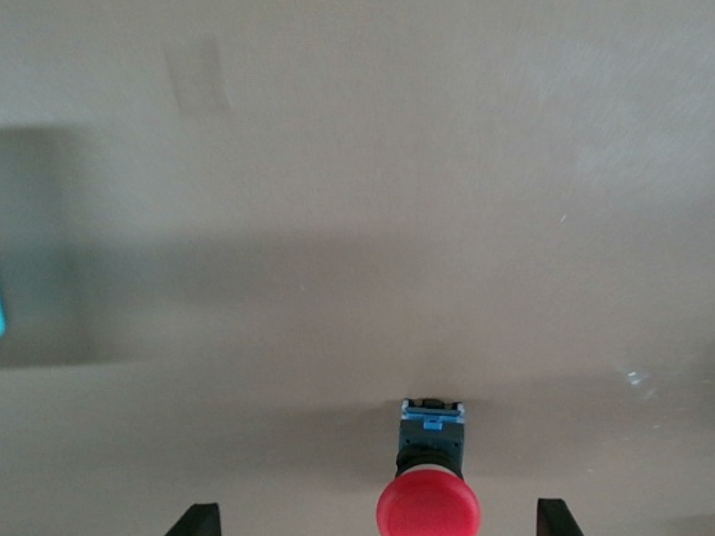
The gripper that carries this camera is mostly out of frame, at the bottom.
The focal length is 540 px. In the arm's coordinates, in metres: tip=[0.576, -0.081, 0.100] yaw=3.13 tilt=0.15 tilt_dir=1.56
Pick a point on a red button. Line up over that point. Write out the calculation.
Red button: at (428, 517)
Where the gripper would land: (394, 388)
Gap right in the picture ≈ 0.015 m
Gap up in the picture ≈ -0.022 m
Picture right, in the arm's axes = (cos(yaw), sin(yaw)) = (cos(3.13), sin(3.13)) = (-1.000, 0.012)
Picture up, in the arm's axes = (-sin(yaw), cos(yaw)) = (-0.012, -1.000)
Move = gap right * picture right + gap up * picture up = 0.015 * (-1.000, 0.012) + (-0.022) * (-0.012, -1.000) = (-0.015, 0.022) m
Target = tip + move = (0.576, -0.081) + (-0.015, 0.022) = (0.561, -0.059) m
Distance to move = sqrt((-0.015)^2 + 0.022^2) = 0.027 m
Lined up before the move (within 0.02 m)? 0.027 >= 0.02, so no
